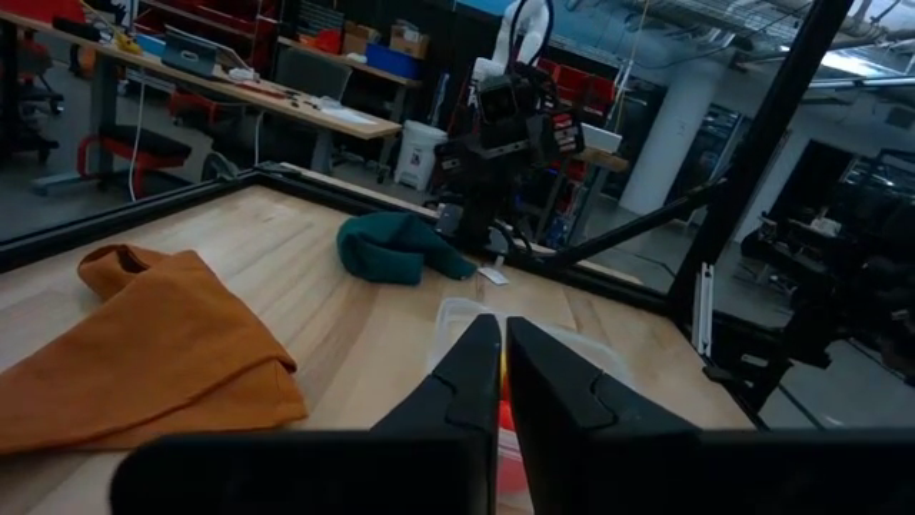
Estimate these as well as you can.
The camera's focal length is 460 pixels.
Ignoring sideways offset, the orange cloth at (169, 365) is ahead of the fingertips along the gripper's pointing direction by 0.168 m.
Horizontally, the orange cloth at (169, 365) is offset from the gripper to the left.
